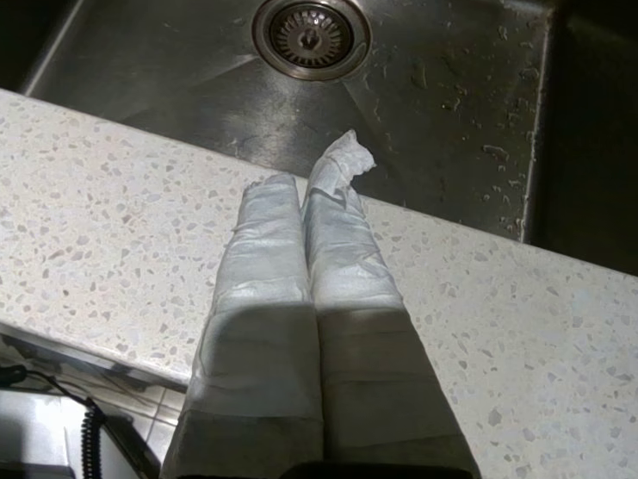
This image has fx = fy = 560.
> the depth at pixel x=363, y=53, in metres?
0.553
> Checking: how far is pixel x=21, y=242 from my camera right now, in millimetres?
208
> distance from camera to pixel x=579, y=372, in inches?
9.1
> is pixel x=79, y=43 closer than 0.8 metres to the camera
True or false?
true
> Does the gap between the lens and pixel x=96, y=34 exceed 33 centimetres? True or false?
true
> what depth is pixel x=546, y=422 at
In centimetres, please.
22.3
